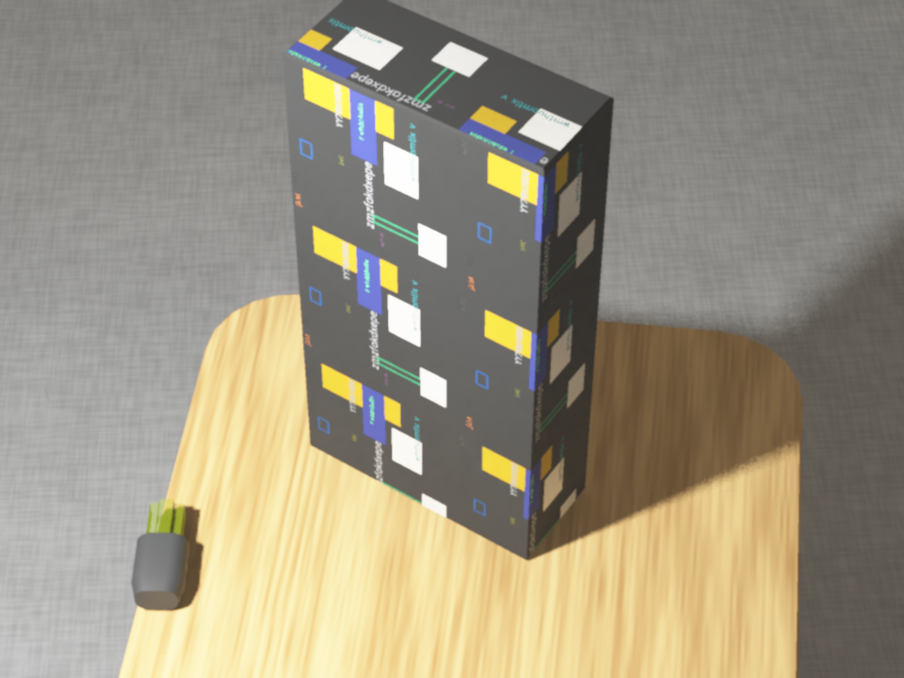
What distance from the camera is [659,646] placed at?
0.723m

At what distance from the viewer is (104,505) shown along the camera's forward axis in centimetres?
102.3

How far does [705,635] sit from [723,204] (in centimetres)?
46.9

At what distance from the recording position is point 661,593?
737 millimetres

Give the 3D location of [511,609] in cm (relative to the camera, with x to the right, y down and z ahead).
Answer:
(2.0, 9.0, 73.3)

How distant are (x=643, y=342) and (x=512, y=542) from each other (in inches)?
4.34

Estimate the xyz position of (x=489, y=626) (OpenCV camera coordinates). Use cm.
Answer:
(1.2, 9.5, 72.8)

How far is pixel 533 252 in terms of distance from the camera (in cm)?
63.8

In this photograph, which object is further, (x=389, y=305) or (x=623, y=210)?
(x=623, y=210)

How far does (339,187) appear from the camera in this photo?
673mm

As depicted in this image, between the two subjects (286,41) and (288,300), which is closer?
(288,300)

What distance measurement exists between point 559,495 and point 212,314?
39.7 cm

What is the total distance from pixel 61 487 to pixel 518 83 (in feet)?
1.524

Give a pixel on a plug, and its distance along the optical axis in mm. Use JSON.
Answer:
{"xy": [161, 557], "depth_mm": 730}

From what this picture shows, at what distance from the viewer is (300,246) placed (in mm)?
704

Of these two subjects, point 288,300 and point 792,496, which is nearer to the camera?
point 792,496

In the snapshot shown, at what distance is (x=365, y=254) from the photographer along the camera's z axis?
68.7 cm

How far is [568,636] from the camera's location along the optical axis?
72.6 centimetres
